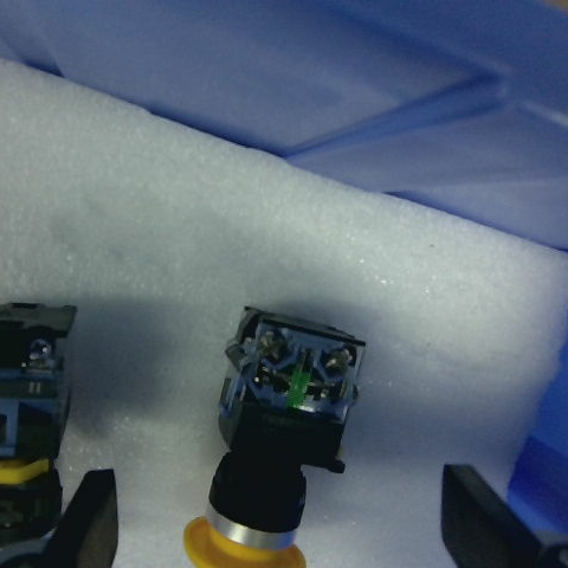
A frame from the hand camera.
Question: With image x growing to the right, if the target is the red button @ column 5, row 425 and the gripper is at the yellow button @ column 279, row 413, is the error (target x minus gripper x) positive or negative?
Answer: Negative.

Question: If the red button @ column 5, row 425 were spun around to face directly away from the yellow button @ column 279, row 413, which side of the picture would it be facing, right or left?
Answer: Left.

